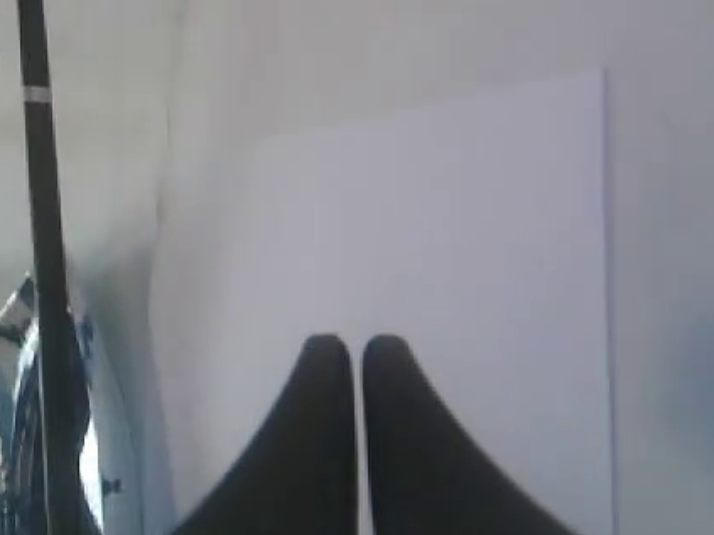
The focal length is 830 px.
end effector line-up move for the paper at 476,235 - Right 2.5 centimetres / up 0.8 centimetres.
camera depth of the paper at 476,235 - 16.0 centimetres.
